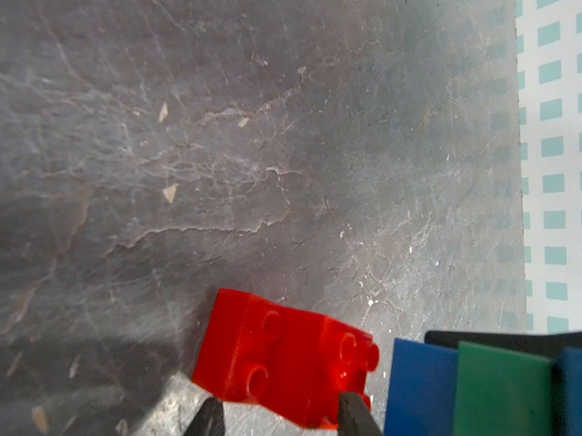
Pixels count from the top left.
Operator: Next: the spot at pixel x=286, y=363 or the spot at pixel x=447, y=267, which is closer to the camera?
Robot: the spot at pixel x=286, y=363
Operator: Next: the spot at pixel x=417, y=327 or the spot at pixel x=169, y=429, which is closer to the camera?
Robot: the spot at pixel x=169, y=429
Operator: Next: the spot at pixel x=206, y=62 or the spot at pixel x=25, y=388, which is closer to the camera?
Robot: the spot at pixel x=25, y=388
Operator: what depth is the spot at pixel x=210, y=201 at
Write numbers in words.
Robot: twelve centimetres
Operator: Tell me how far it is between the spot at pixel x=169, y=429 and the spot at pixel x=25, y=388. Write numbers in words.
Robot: four centimetres
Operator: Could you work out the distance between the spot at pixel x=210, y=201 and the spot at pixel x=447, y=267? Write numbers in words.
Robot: twenty-five centimetres
